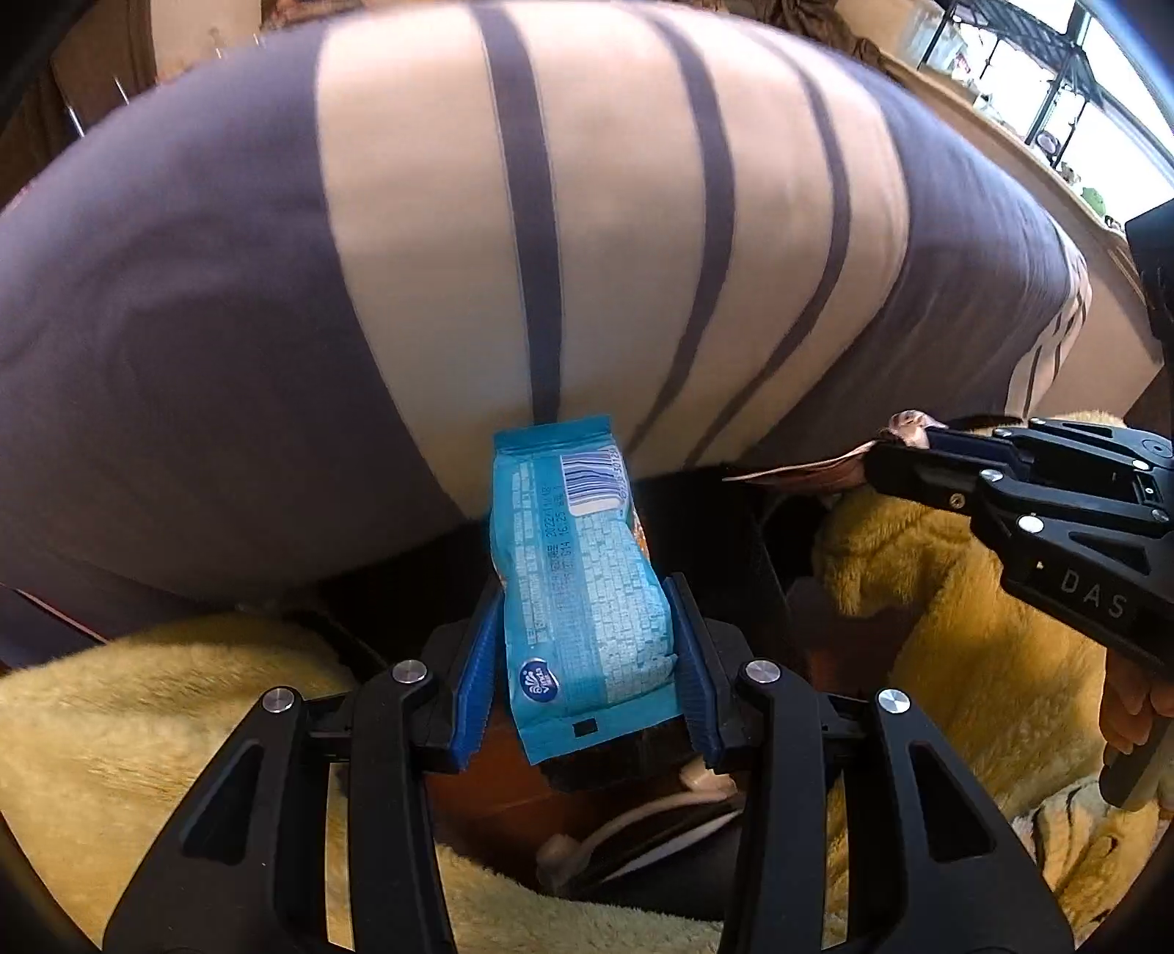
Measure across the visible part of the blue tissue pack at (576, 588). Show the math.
Physical size ≈ 3.6 cm
Edges: (504, 598), (655, 578)
Size in pixels = √((655 - 504)² + (598 - 578)²) = 152 px
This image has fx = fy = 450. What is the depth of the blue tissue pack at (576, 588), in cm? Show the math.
Depth = focal length · physical size / size in pixels = 450 · 3.6 / 152 = 10.7 cm
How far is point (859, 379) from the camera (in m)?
0.217
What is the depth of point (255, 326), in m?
0.084
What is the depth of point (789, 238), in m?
0.119
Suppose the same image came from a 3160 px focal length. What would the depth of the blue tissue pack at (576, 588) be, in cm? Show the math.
Depth = focal length · physical size / size in pixels = 3160 · 3.6 / 152 = 74.8 cm
